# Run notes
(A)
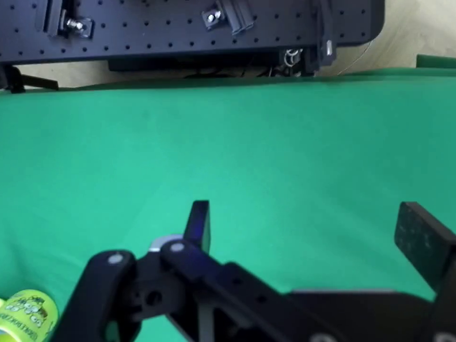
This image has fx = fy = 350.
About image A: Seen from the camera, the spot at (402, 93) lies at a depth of 51 centimeters.
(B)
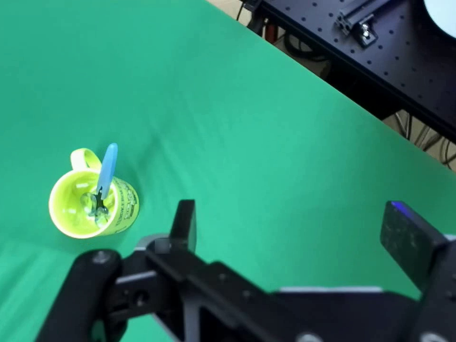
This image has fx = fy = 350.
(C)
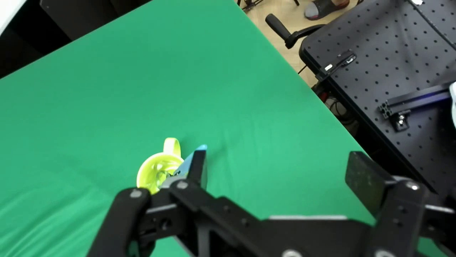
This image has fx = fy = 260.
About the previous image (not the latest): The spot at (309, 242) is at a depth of 50 centimeters.
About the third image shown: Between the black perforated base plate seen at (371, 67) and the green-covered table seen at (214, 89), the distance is 35 centimeters.
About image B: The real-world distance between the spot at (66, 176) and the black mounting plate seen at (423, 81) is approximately 53 centimeters.
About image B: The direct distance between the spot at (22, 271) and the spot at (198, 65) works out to 41 centimeters.
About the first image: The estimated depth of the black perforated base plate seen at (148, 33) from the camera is 50 centimeters.
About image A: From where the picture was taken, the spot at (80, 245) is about 56 centimeters away.
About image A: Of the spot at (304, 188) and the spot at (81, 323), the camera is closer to the spot at (81, 323).
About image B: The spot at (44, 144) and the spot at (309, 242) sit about 43 centimeters from each other.
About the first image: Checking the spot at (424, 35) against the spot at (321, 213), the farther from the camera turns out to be the spot at (424, 35).
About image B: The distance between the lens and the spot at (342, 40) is 54 centimeters.
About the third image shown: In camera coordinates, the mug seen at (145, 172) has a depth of 44 centimeters.
